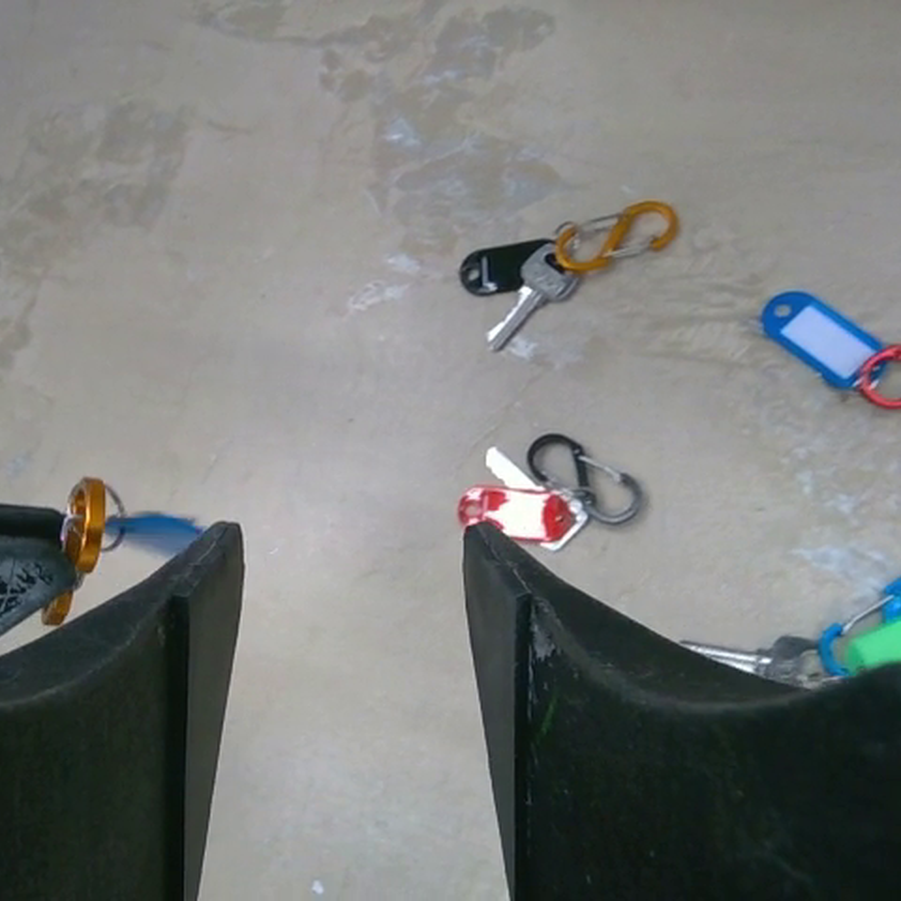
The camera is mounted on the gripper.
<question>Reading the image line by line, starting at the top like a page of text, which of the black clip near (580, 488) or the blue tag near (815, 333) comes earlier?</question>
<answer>the blue tag</answer>
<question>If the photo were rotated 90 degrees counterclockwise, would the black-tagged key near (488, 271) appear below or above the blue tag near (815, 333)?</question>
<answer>below</answer>
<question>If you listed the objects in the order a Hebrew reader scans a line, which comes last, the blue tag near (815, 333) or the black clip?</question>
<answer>the black clip</answer>
